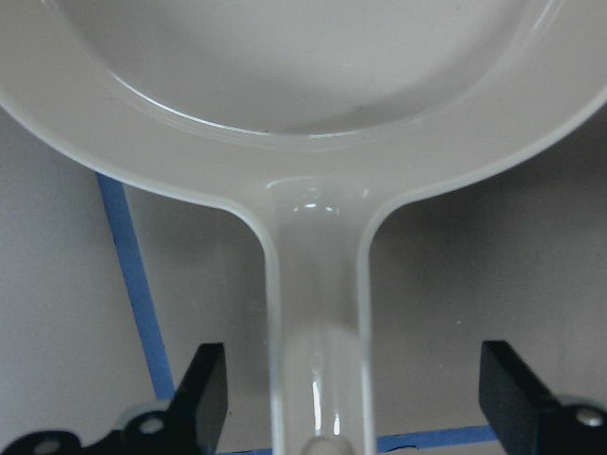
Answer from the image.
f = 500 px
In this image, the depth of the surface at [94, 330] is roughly 226 millimetres.
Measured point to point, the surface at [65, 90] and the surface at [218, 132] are 54 millimetres apart.
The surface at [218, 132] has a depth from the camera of 196 millimetres.
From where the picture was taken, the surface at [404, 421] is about 240 millimetres away.
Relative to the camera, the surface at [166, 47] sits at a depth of 188 millimetres.
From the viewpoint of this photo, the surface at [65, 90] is 174 millimetres away.
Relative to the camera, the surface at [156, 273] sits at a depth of 218 millimetres.
